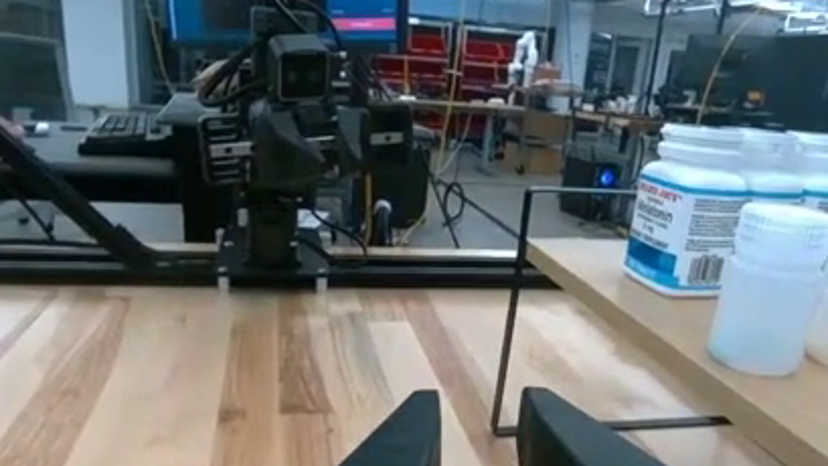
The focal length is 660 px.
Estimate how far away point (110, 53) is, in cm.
352.4
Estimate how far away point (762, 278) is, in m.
0.244
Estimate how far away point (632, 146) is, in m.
3.859
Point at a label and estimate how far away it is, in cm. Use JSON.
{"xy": [687, 219], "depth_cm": 31.8}
